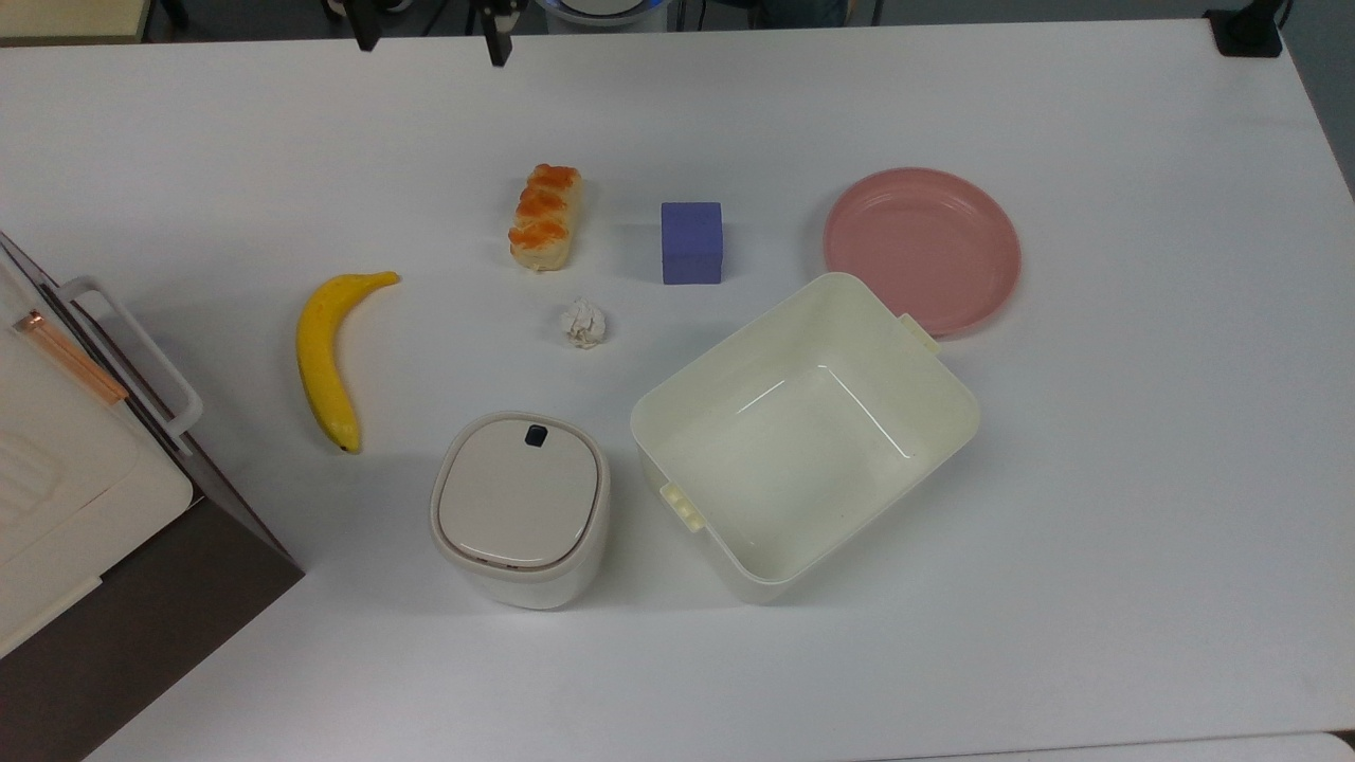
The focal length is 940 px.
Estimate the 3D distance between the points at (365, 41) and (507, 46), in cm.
9.9
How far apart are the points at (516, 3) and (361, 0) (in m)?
0.116
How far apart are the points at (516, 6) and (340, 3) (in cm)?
12.3
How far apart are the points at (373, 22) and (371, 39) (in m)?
0.011
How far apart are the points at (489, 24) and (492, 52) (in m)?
0.021
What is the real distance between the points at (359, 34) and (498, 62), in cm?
9.3
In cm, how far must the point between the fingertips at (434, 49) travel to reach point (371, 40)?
4.3
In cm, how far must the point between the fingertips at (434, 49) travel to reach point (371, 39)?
4.3
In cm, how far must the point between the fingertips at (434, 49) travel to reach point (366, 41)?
4.4
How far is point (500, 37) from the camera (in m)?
0.593
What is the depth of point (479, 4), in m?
0.569
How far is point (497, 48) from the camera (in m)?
0.599
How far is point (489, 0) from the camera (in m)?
0.566
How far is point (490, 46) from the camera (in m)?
0.595
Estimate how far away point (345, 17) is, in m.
0.608
